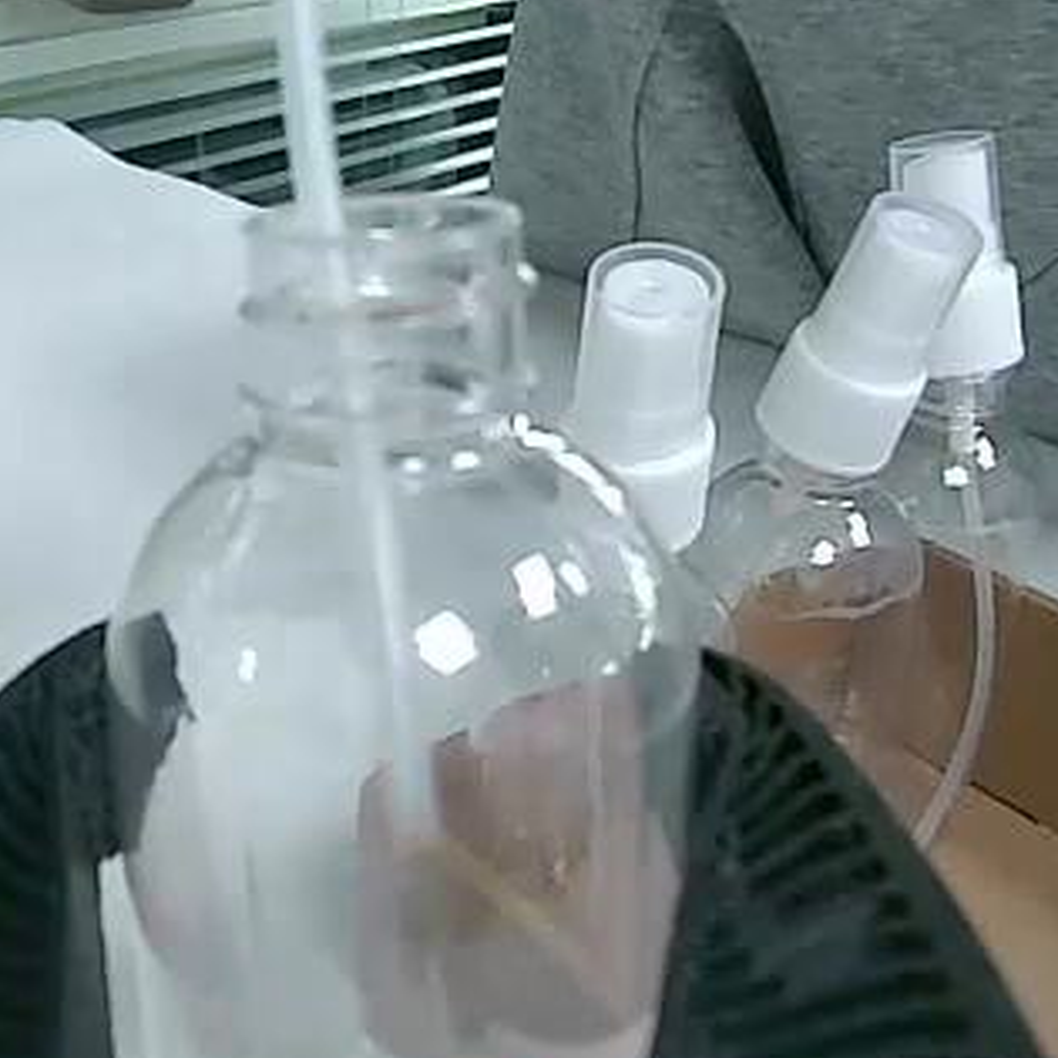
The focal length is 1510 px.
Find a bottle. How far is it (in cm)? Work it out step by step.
Location: (404, 898)
Edges: (115, 733), (686, 733)
Apparent size = 686 - 115 = 571 px
Physical size ~ 4.3 cm
Distance = focal length * physical size / apparent size = 1510 * 4.3 / 571 = 11.4 cm
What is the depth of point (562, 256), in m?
0.556
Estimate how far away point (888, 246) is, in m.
0.223
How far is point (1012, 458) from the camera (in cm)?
46.5
